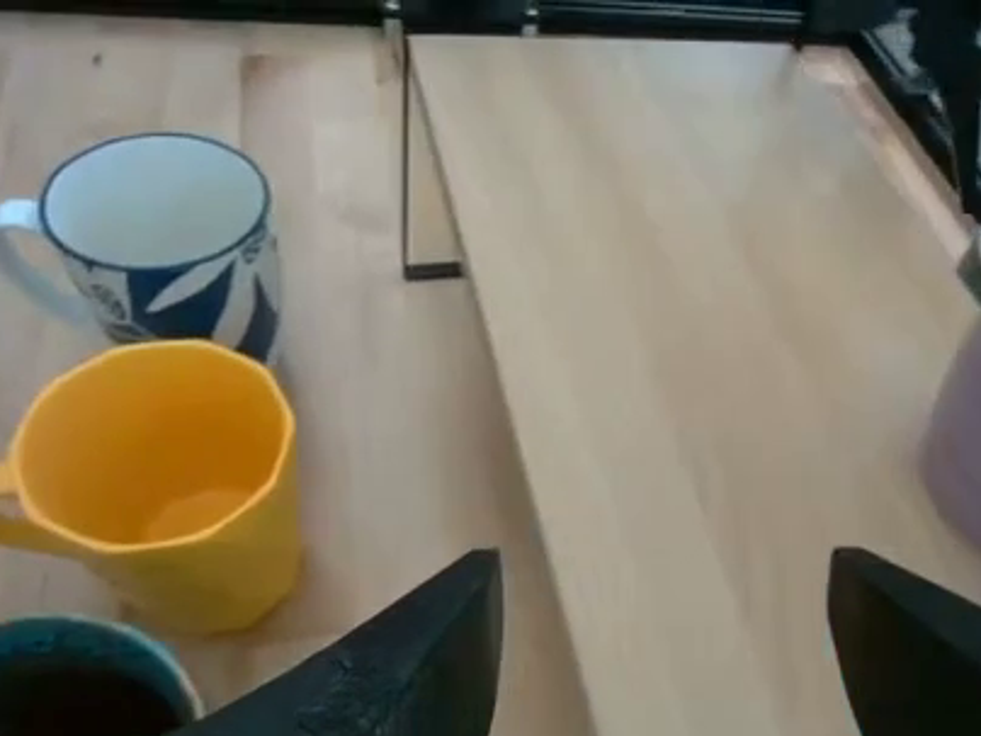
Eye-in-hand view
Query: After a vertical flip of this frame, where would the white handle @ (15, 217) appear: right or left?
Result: left
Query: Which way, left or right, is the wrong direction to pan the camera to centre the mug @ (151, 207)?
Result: right
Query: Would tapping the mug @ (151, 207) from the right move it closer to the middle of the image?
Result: no
